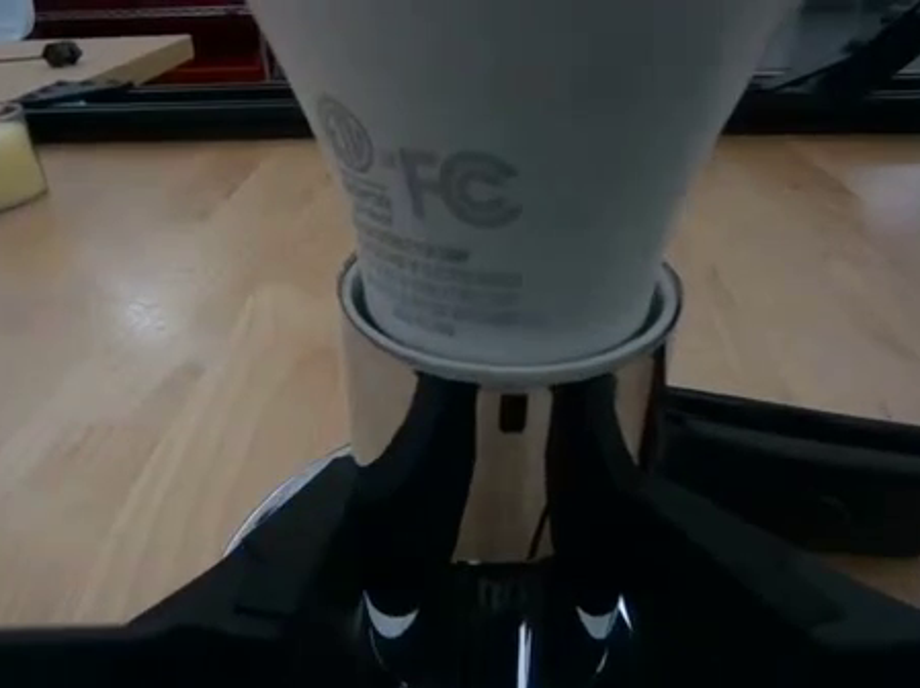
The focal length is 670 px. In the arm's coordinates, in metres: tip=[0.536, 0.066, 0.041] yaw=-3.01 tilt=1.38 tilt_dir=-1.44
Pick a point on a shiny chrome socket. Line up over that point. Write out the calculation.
Shiny chrome socket: at (505, 492)
Going straight down, the gripper lands at: (488, 642)
Error right in the image ≈ 0.000 m
Error up in the image ≈ -0.025 m (as if seen from straight overhead; perspective puts the point's pixel above the landing spot)
Image right, in the arm's axes = (cos(yaw), sin(yaw)) = (cos(-3.01), sin(-3.01)) = (-0.991, -0.131)
Image up, in the arm's axes = (-sin(yaw), cos(yaw)) = (0.131, -0.991)
Move = error right × image right + error up × image up = 0.000 × (-0.991, -0.131) + (-0.025) × (0.131, -0.991) = (-0.003, 0.025) m
New position = tip + move = (0.536, 0.066) + (-0.003, 0.025) = (0.533, 0.091) m
Length of the move = √((-0.003)² + 0.025²) = 0.025 m
Lined up to begin with (within 0.02 m)? 0.025 ≥ 0.02, so no
